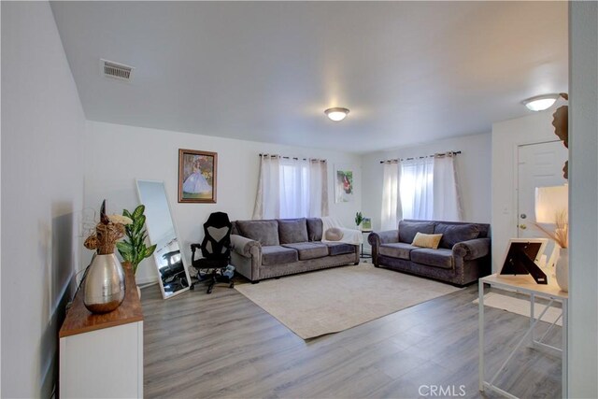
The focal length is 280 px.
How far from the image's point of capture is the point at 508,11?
161cm

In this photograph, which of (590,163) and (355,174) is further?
(355,174)

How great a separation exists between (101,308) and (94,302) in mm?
47

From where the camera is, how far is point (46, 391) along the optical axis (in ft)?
4.64

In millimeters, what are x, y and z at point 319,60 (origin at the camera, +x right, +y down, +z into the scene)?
(156, -1083, 2162)

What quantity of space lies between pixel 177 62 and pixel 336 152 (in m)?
4.57

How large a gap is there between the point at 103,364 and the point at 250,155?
165 inches

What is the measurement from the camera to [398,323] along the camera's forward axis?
2.78 meters

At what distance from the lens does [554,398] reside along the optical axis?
1.73 metres

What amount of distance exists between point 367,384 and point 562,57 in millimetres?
2816

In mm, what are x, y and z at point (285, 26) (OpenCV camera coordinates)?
(-85, -1089, 1751)

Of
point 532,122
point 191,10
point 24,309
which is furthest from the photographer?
point 532,122

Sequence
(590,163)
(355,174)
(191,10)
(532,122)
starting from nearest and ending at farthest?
(590,163), (191,10), (532,122), (355,174)

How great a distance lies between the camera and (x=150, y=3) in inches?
60.7

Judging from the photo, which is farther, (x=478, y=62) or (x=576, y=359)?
(x=478, y=62)

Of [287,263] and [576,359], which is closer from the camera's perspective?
[576,359]

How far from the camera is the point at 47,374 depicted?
1414mm

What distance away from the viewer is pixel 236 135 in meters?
4.64

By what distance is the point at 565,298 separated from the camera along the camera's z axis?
1482 mm

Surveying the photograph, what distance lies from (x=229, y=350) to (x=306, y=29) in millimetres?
2460

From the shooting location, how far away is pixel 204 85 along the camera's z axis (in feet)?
8.66

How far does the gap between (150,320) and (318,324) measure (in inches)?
67.2

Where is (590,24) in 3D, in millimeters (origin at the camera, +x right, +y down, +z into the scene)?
(818, -490, 779)
